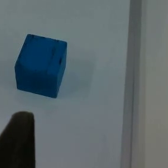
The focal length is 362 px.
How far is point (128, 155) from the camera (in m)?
0.378
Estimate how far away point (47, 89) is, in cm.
41.0
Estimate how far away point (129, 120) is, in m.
0.404
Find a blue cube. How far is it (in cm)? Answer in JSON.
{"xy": [40, 66], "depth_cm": 39.2}
